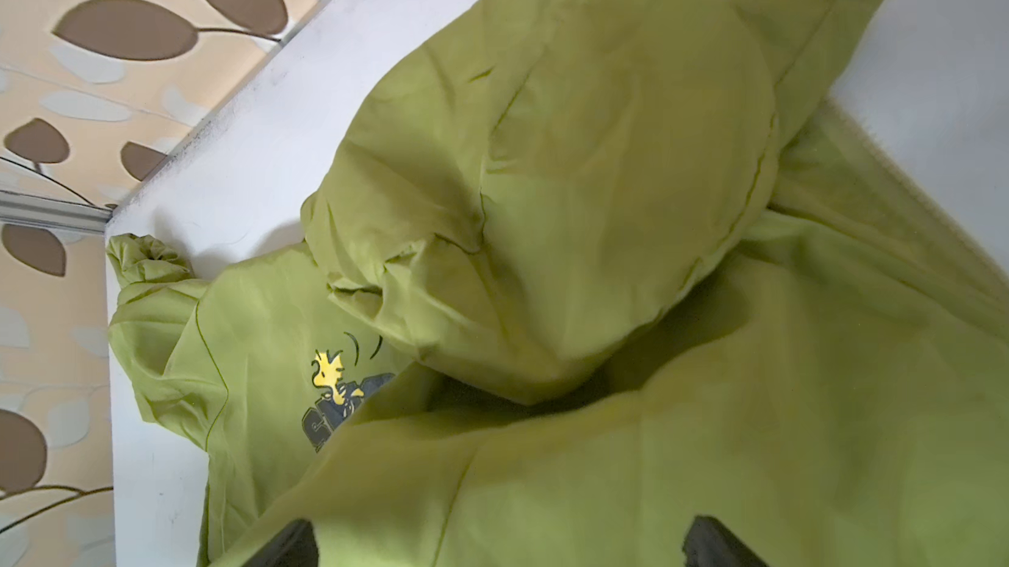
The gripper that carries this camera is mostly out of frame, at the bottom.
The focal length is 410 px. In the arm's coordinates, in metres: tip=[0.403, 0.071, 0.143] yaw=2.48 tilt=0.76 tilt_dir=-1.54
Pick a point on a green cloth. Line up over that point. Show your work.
Green cloth: pixel (615, 200)
Spot straight below the gripper: (633, 437)
Gap right in the image: about 0.012 m, after correcting for the viewing angle (in raw pixels, the point is left of the landing spot)
Gap up in the image: about 0.093 m
Image right, in the arm's axes = (cos(yaw), sin(yaw)) = (cos(2.48), sin(2.48)) = (-0.789, 0.614)
Image up, in the arm's axes = (-sin(yaw), cos(yaw)) = (-0.614, -0.789)
Move = gap right * image right + gap up * image up = 0.012 * (-0.789, 0.614) + 0.093 * (-0.614, -0.789) = (-0.067, -0.066) m
Target = tip + move = (0.403, 0.071) + (-0.067, -0.066) = (0.336, 0.005) m
Length of the move = sqrt((-0.067)^2 + (-0.066)^2) = 0.094 m
Lined up to begin with (within 0.02 m)? 0.094 >= 0.02, so no
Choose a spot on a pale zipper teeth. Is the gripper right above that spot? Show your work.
Pale zipper teeth: pixel (863, 134)
Spot straight below the gripper: (633, 437)
Gap right in the image: about 0.095 m
Gap up in the image: about 0.122 m
Image right, in the arm's axes = (cos(yaw), sin(yaw)) = (cos(2.48), sin(2.48)) = (-0.789, 0.614)
Image up, in the arm's axes = (-sin(yaw), cos(yaw)) = (-0.614, -0.789)
Move = gap right * image right + gap up * image up = 0.095 * (-0.789, 0.614) + 0.122 * (-0.614, -0.789) = (-0.150, -0.038) m
Target = tip + move = (0.403, 0.071) + (-0.150, -0.038) = (0.253, 0.033) m
Length of the move = sqrt((-0.150)^2 + (-0.038)^2) = 0.155 m
Lined up (within 0.02 m)? 0.155 >= 0.02, so no
